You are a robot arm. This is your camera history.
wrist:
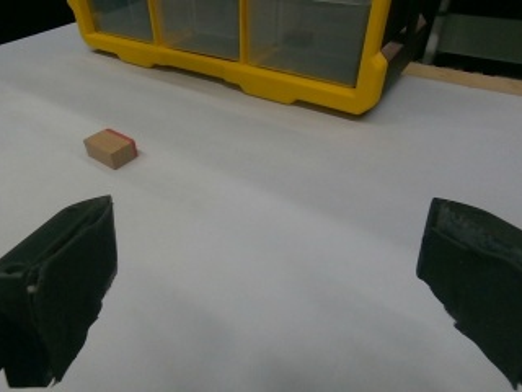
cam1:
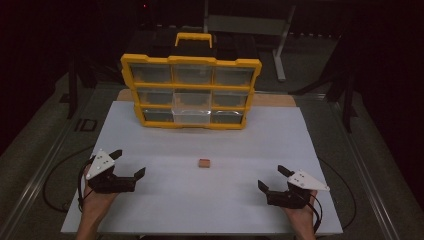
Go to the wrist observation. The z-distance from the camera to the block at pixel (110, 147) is 26 cm.
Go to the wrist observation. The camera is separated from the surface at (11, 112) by 34 cm.
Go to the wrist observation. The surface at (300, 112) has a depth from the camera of 33 cm.
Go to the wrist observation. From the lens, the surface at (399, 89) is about 37 cm away.
